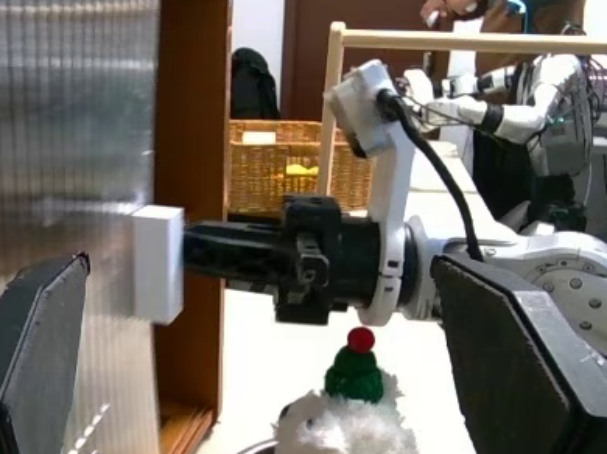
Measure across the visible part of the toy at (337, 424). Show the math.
Real size ≈ 6.4 cm
Endpoints: (276, 443), (396, 406)
Size in the image = sqrt((396 - 276)^2 + (443 - 406)^2) = 126 px
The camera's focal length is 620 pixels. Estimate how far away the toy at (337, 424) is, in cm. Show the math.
Distance from the camera = focal length * real size / size in the image = 620 * 6.4 / 126 = 31.5 cm
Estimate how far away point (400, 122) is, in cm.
29.9
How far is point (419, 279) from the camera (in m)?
0.326
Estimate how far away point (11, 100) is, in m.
0.196
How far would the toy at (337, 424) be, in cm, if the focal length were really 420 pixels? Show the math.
Distance from the camera = focal length * real size / size in the image = 420 * 6.4 / 126 = 21.3 cm
